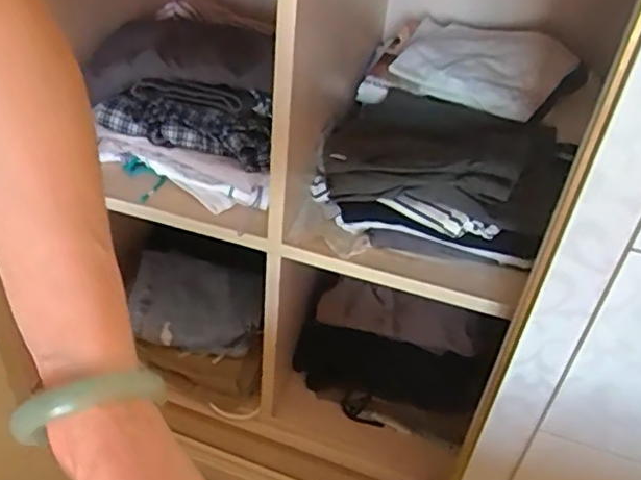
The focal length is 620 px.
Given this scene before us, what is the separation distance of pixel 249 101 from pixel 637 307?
482 mm

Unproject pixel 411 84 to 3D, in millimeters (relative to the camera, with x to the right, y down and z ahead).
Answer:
(125, -219, 894)

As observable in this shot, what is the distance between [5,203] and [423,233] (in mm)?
537

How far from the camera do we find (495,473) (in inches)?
30.12

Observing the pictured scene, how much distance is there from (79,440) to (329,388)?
784 mm

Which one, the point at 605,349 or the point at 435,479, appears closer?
the point at 605,349

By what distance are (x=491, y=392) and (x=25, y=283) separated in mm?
532

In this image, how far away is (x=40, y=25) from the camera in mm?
298

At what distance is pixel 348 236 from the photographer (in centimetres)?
78.5

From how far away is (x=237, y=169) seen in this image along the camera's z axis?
766 mm

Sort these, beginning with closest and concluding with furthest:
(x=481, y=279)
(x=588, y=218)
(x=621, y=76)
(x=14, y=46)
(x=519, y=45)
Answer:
(x=14, y=46)
(x=621, y=76)
(x=588, y=218)
(x=481, y=279)
(x=519, y=45)

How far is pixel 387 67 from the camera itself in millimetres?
919

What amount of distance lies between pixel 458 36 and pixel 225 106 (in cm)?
39.0

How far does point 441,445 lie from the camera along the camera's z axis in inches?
37.57

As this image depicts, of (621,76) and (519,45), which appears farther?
(519,45)

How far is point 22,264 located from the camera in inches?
10.67

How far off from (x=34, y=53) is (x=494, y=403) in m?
0.571

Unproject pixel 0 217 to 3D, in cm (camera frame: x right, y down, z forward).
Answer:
(-15.2, -1.1, 28.0)

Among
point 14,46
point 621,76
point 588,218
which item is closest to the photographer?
point 14,46

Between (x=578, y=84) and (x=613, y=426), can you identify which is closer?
(x=613, y=426)

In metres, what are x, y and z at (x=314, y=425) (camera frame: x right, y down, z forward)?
(-0.012, 0.289, 0.963)

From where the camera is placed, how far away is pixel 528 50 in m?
0.918

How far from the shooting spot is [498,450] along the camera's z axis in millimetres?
738
